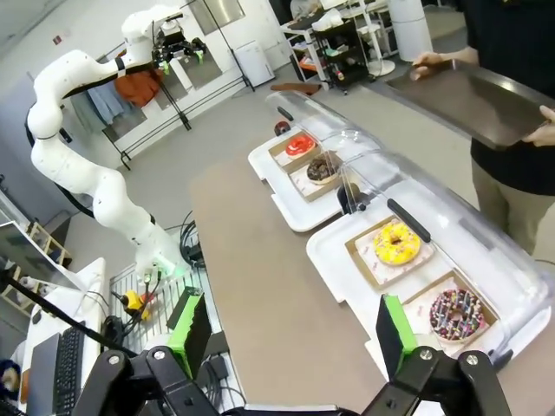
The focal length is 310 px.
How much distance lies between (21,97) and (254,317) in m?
3.985

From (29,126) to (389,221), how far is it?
93.4 centimetres

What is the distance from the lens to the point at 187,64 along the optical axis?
3627mm

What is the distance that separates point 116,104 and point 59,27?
1.308 m

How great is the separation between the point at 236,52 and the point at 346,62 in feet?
4.932

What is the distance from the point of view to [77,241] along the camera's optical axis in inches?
125.72

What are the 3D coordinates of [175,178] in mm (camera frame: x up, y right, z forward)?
(368, -1040, 3059)

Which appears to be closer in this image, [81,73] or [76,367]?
[81,73]

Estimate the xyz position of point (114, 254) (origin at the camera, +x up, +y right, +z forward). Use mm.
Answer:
(-360, -1517, 2622)

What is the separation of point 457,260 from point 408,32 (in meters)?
3.204

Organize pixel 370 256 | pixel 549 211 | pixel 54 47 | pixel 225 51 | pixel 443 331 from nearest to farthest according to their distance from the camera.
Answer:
pixel 443 331, pixel 370 256, pixel 549 211, pixel 54 47, pixel 225 51

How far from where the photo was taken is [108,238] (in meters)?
2.873

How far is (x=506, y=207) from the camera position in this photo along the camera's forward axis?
33.16 inches

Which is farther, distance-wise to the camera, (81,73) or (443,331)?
(81,73)

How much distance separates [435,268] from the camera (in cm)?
53.9

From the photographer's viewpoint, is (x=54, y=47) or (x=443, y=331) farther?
(x=54, y=47)

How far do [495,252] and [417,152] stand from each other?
6.126 ft

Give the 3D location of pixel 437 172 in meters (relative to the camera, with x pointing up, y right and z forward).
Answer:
(0.270, 1.010, 1.817)

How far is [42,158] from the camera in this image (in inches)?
26.48

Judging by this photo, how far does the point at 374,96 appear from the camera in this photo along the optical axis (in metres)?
2.739

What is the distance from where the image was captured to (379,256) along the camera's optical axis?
593 mm

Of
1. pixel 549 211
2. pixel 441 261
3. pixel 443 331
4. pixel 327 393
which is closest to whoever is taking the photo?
pixel 443 331

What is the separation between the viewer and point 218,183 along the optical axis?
1053 mm
